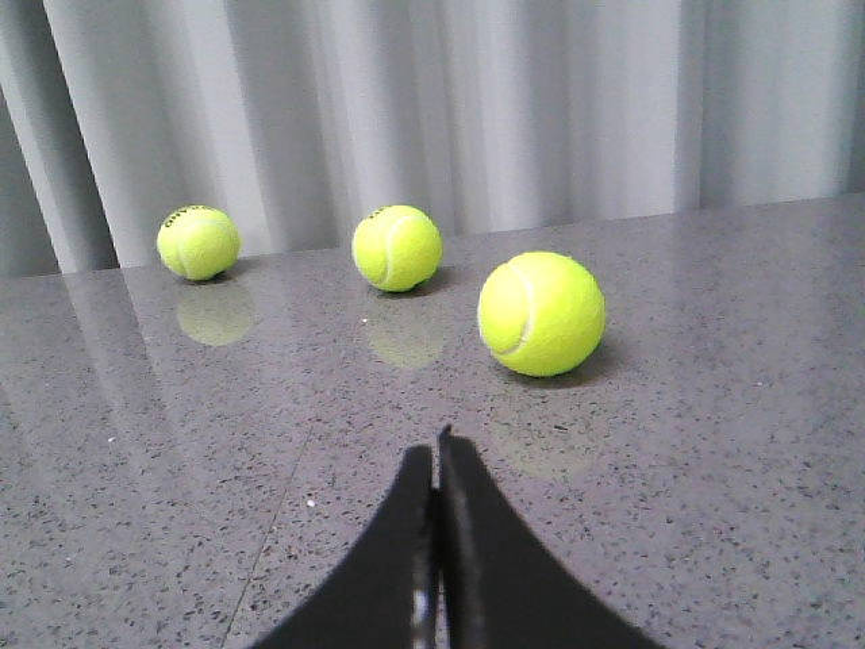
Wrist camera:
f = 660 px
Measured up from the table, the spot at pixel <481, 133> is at 8.9 cm.
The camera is 16.9 cm above the table.
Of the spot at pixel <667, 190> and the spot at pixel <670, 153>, the spot at pixel <670, 153> is higher.
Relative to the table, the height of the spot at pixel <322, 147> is 9.2 cm.
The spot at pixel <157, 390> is 0.0 cm above the table.
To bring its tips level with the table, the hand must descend 9.7 cm.
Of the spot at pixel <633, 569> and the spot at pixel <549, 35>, the spot at pixel <633, 569> is lower.
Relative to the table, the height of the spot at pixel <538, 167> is 5.3 cm.
